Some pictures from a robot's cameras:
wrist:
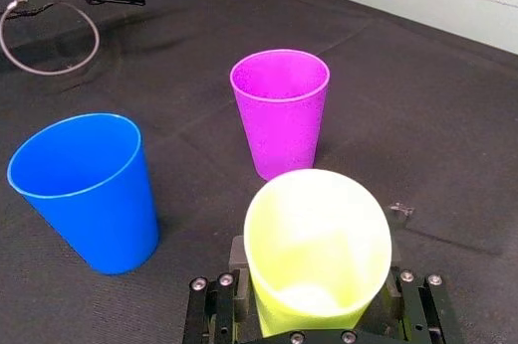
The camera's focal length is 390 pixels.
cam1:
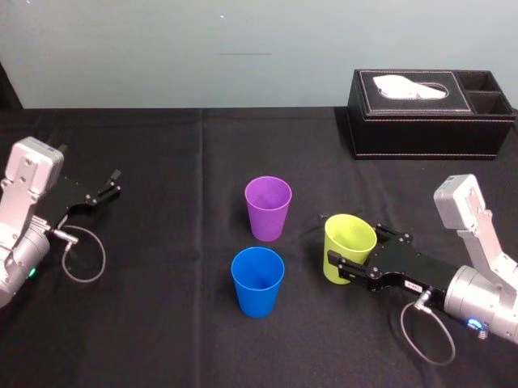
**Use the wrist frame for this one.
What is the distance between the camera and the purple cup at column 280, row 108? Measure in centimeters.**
23.1 centimetres

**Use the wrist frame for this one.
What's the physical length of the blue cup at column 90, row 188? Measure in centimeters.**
9.0 centimetres

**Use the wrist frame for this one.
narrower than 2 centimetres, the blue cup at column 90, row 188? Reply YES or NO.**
NO

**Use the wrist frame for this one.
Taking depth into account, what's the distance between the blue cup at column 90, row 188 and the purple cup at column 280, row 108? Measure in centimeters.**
10.8 centimetres

